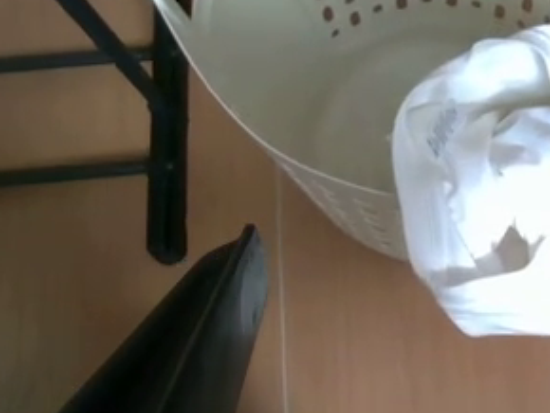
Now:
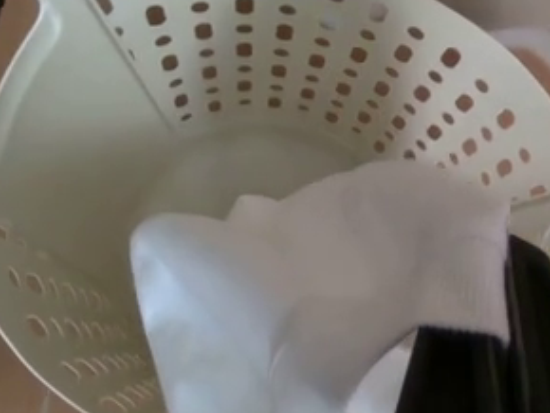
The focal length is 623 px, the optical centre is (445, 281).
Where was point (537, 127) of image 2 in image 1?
out of view
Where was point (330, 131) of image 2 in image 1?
[454, 18]
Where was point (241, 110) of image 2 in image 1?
[377, 19]
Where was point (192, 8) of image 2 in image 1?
out of view
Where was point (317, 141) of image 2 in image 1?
[447, 32]
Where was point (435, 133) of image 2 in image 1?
out of view
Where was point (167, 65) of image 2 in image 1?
out of view
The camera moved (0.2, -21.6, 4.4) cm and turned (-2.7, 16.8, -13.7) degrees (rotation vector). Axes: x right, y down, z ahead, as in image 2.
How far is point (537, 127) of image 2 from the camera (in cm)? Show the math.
In image 1: out of view, so can't triangulate
Depth by eye ≈ 52.2 cm
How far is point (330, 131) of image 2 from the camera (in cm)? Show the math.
In image 1: (454, 18)
Lens distortion: small
Corrected for the turn = (454, 18) rotated by (2.7, -16.8, 13.7) degrees = (337, -36)
Parallax in y = -36 - 131 = -167 px
Pixels from centre = -36 - 281 = -317 px
Depth = (focal length · move down - pixels from centre · move ahead) / parallax = (623 · (-21.6) - (-317) · 4.4) / (-167) = (-13456.8 - (-1394.8)) / (-167) = -12062 / (-167) = 72.2 cm
